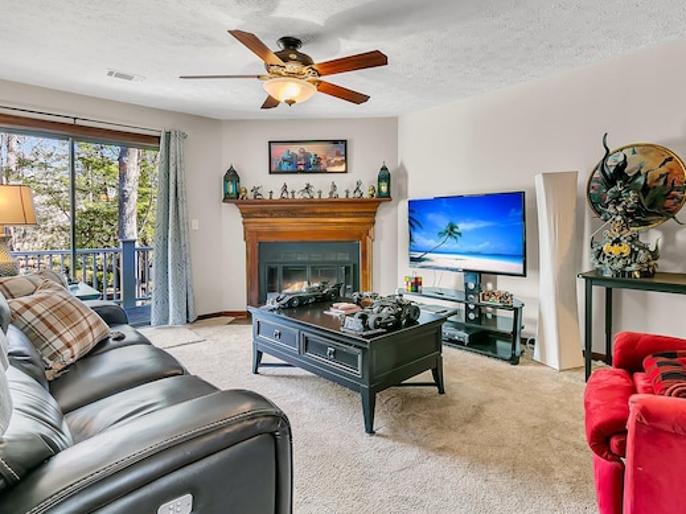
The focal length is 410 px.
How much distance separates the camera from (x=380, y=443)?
7.05ft

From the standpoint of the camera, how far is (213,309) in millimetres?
5052

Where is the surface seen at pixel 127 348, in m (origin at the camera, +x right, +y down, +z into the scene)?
(-1.09, 0.46, 2.14)

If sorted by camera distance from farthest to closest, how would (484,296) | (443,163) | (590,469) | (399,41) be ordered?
(443,163) > (484,296) > (399,41) > (590,469)

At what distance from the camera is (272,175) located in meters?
4.90

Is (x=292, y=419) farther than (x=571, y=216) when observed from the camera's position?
No

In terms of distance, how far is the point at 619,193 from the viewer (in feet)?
9.23

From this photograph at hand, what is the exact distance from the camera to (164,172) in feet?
14.8

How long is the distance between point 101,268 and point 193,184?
1.60 m

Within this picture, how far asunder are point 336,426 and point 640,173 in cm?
271

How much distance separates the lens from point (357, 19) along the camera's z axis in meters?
2.50

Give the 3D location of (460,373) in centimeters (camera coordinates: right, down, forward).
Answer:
(88, 87, 310)

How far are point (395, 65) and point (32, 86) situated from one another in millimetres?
3253

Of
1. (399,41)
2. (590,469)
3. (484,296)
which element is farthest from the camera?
(484,296)

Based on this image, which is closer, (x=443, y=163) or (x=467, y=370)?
(x=467, y=370)

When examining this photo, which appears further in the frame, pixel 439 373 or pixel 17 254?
pixel 17 254

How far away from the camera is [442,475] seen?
1876 mm

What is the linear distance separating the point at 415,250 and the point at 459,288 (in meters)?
0.61

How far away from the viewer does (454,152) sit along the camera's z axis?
14.0ft

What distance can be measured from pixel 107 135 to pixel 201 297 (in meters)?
2.01

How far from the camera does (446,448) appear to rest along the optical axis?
6.85 ft

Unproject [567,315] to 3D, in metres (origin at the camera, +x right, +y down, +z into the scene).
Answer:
(1.75, 0.45, 3.21)

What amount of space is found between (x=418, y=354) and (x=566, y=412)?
0.93m
